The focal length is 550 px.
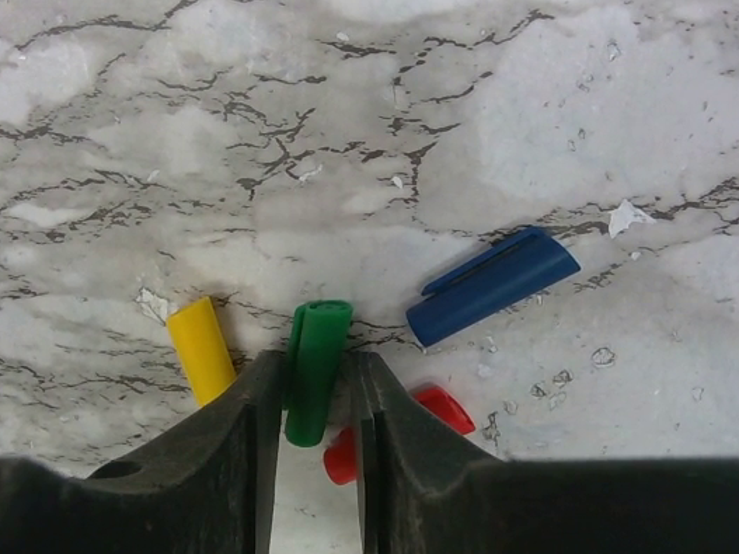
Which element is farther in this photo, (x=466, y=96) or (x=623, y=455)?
(x=623, y=455)

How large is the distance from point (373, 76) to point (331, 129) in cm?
1.5

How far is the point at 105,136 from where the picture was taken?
0.437 feet

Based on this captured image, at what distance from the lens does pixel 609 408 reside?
0.154 m

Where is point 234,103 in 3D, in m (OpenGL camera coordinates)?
(-0.032, 0.041, -0.131)

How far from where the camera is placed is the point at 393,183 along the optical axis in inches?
5.34

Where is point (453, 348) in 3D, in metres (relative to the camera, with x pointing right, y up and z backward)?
(0.022, -0.019, -0.149)

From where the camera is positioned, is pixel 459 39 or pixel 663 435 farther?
pixel 663 435

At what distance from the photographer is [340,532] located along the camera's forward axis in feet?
0.553

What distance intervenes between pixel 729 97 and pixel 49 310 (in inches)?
7.01

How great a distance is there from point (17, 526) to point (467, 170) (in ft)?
0.393

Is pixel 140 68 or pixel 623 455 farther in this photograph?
pixel 623 455

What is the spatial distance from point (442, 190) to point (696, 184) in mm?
60

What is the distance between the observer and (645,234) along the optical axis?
0.139 metres

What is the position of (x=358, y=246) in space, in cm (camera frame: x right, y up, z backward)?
(-0.3, 0.8, -14.1)

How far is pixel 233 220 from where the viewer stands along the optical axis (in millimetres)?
139

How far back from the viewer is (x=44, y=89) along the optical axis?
13.0 cm

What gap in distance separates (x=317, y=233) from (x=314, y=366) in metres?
0.034

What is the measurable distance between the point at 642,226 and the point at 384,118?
0.224 ft

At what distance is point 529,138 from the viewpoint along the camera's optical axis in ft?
0.434

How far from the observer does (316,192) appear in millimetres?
137
